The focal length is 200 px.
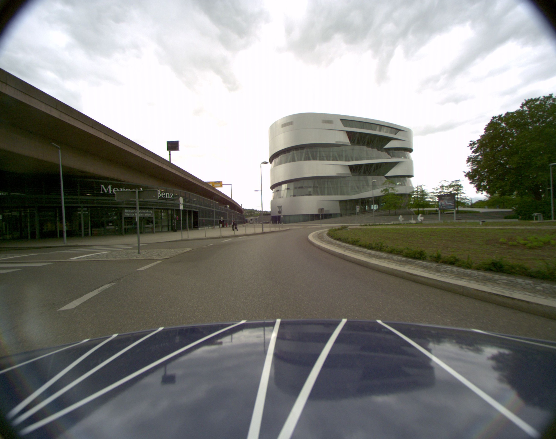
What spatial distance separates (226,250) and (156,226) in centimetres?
3246

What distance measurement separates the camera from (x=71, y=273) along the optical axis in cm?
693

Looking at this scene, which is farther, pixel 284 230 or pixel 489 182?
pixel 489 182

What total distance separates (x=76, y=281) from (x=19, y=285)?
148 cm

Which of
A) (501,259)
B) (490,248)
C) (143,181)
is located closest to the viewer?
(501,259)

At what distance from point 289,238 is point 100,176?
2552cm

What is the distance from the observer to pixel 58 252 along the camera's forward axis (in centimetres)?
1262

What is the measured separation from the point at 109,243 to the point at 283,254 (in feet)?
55.4

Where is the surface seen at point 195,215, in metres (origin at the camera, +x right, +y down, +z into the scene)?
(-21.30, -1.50, 49.94)

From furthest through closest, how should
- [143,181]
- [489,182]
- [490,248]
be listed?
[489,182]
[143,181]
[490,248]

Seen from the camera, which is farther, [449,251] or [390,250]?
[390,250]

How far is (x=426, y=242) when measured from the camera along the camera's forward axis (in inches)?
348

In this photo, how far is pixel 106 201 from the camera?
25.1m

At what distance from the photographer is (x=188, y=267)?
725 centimetres

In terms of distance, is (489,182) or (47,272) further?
(489,182)

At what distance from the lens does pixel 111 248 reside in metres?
13.8

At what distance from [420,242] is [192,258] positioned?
10525mm

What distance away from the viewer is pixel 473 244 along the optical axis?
7502 mm

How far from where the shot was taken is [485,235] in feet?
29.2

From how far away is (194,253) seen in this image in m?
10.4

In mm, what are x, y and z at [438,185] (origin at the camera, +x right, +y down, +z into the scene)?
(55695, -12800, 68174)

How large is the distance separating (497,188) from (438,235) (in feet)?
152

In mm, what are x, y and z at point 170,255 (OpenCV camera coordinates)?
(-5491, 1725, 9872)
